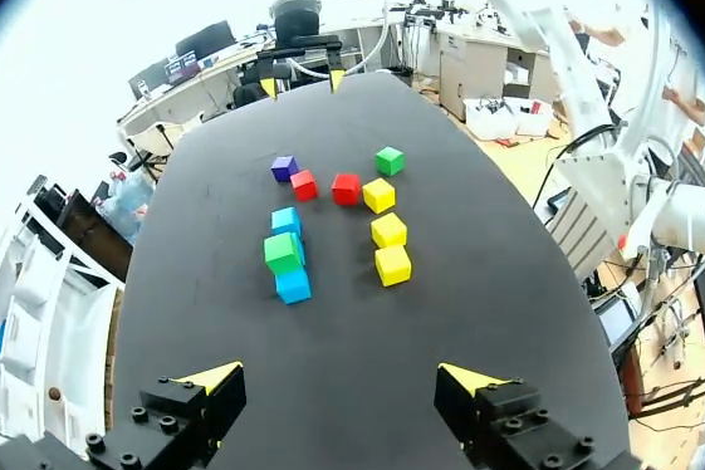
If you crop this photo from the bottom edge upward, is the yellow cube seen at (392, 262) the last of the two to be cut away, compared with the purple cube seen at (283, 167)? no
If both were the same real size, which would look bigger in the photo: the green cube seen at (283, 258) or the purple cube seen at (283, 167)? the green cube
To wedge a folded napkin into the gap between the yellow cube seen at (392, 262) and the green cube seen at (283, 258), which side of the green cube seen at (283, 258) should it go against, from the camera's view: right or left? right
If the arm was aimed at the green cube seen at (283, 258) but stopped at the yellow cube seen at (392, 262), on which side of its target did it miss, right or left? right
